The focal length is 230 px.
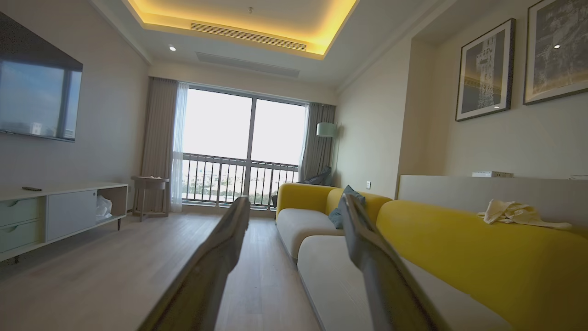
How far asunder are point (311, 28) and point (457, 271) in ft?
8.257

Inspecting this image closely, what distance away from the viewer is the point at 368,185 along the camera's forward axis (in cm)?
244.2

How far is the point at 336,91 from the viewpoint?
3.742 m

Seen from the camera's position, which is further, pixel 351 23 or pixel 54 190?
pixel 351 23

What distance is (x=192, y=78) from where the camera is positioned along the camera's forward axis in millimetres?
3298

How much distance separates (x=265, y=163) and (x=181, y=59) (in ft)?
6.341

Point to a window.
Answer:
(239,142)

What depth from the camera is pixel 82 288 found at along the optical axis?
1.259 meters

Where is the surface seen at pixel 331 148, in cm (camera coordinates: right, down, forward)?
(62.1, -28.3, 376.4)

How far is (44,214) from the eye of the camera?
1.371m

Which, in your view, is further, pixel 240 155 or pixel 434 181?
pixel 240 155

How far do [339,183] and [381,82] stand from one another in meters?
1.433

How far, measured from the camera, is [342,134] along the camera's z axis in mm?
3369

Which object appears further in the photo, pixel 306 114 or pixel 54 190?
pixel 306 114

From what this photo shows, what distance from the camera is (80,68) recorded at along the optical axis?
1.845 metres

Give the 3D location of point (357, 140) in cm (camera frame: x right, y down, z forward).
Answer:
(79.9, -32.1, 287.5)

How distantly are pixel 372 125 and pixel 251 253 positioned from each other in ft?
6.056

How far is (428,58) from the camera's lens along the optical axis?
2.076 meters
